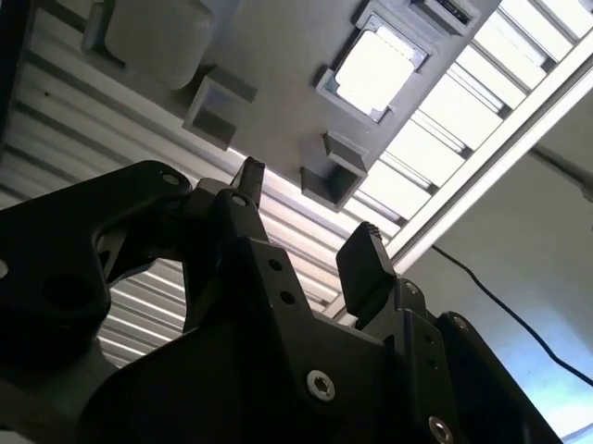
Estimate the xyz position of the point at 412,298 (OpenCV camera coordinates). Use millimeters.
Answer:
(36, 24, 114)

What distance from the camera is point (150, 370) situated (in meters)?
0.061

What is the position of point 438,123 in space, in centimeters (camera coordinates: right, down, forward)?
(11.2, -7.7, 28.5)

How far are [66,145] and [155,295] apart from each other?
16.6cm

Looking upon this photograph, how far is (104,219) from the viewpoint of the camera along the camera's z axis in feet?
0.259

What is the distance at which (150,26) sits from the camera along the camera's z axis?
0.119m

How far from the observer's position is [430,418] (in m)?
0.067

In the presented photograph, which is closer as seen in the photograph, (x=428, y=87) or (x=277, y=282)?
(x=277, y=282)

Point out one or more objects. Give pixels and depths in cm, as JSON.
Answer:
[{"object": "cpu", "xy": [375, 63], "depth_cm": 24.0}]

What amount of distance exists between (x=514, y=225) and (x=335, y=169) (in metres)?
1.301

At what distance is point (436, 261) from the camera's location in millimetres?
1415

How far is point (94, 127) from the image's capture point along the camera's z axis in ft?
0.923

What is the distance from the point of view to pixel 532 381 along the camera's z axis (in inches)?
73.16

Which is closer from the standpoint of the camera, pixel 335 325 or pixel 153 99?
pixel 335 325

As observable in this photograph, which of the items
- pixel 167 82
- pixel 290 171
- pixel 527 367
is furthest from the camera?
pixel 527 367

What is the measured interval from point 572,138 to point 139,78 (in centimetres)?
68.1

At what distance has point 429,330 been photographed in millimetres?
94

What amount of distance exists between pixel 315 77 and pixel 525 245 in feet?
4.714
